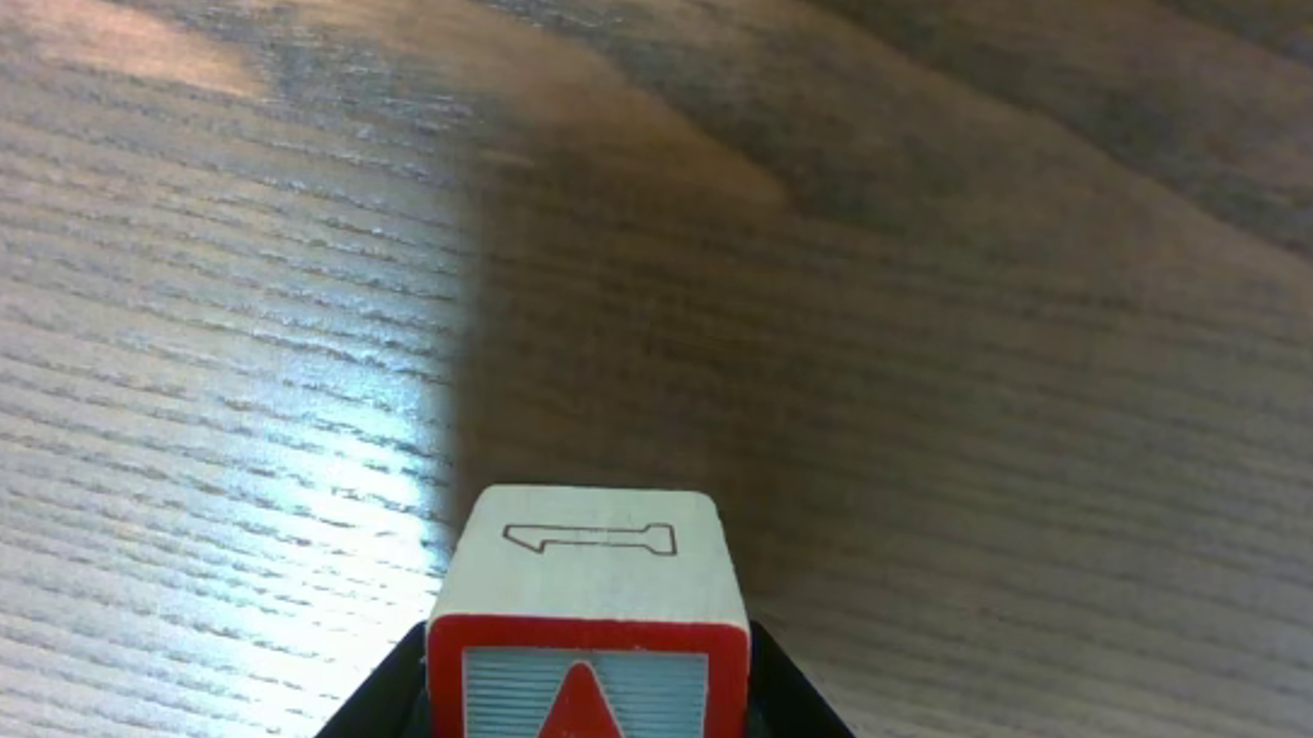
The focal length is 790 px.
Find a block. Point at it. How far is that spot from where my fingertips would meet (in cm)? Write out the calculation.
Where the fingertips would meet: pixel (570, 664), depth: about 9.5 cm
Block: pixel (586, 625), depth: about 6.8 cm
Ahead = object depth - fingertip depth = 6.8 - 9.5 = -2.7 cm
Right of the fingertips: about 0.2 cm
Down from the fingertips: about -1.3 cm
Straight-line distance = sqrt(ahead^2 + right^2 + down^2) = sqrt((-2.7)^2 + 0.2^2 + (-1.3)^2) = 3.0 cm
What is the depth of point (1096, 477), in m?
0.096
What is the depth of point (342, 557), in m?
0.104
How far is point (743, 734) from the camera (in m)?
0.072
